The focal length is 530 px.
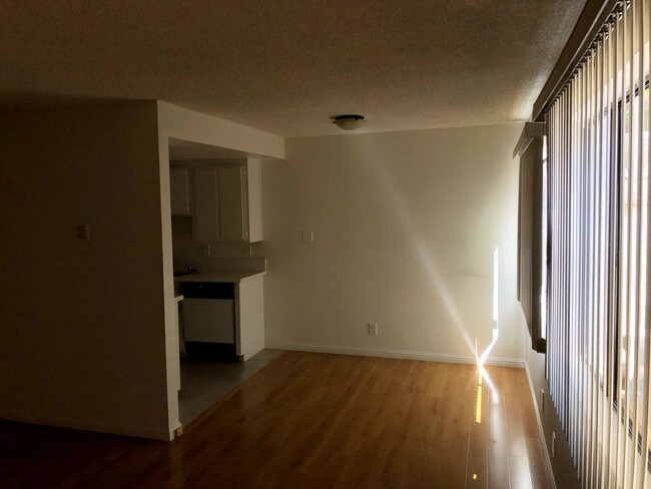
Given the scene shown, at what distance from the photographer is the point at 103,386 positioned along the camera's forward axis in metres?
3.76

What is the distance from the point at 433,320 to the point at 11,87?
156 inches

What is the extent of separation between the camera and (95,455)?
342 cm

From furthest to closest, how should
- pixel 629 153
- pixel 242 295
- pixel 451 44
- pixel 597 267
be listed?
pixel 242 295
pixel 451 44
pixel 597 267
pixel 629 153

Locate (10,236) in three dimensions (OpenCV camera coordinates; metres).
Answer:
(-2.32, -0.06, 3.90)

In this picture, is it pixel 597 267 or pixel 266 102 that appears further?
pixel 266 102

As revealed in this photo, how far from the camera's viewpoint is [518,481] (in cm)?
302

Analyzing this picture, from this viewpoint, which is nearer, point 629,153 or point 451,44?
point 629,153

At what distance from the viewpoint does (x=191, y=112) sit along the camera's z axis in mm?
3818

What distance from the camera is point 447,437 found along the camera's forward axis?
11.8 ft

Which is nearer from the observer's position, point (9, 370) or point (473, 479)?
point (473, 479)

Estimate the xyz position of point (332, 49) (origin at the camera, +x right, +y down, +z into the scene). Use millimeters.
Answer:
(29, -863, 2348)

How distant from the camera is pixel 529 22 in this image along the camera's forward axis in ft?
6.75

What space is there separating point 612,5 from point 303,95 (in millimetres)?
2176

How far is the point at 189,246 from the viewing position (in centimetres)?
591

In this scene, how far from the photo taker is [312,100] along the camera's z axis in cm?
349

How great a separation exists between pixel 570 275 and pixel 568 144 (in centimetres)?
52

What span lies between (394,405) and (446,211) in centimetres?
193

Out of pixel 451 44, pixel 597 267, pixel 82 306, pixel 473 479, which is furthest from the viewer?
pixel 82 306

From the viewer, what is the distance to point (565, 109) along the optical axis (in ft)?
7.23

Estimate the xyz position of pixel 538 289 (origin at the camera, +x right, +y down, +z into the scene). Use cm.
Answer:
(116, 24, 288)

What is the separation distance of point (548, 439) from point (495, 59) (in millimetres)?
2170

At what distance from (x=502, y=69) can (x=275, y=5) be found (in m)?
1.46
